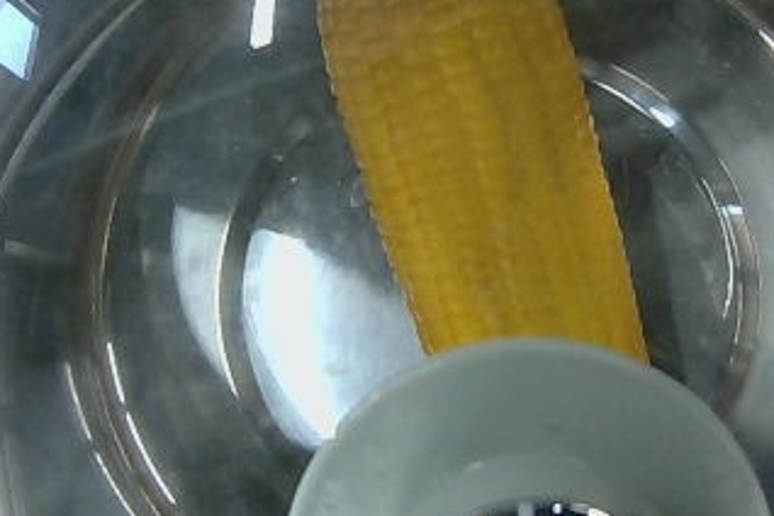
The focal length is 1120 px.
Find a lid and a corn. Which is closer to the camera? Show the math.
Lid: at (101, 303), depth ≈ 24.7 cm
Corn: at (451, 62), depth ≈ 22.3 cm
Depths: 22.3 < 24.7
Answer: corn
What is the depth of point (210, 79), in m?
0.24
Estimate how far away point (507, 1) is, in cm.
22.4
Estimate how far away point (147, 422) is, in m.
0.27
